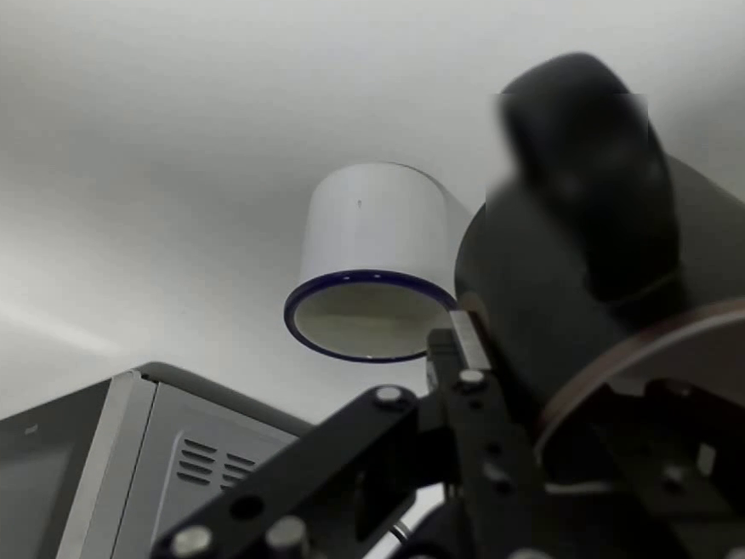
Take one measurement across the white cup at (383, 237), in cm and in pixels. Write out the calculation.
Real span ~ 10.7 cm
Edges: (353, 362), (402, 165)
Apparent span = sqrt((402 - 353)**2 + (362 - 165)**2) = 203 px
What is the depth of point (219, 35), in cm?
26.5
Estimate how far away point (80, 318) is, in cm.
46.6
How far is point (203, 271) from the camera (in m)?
0.41
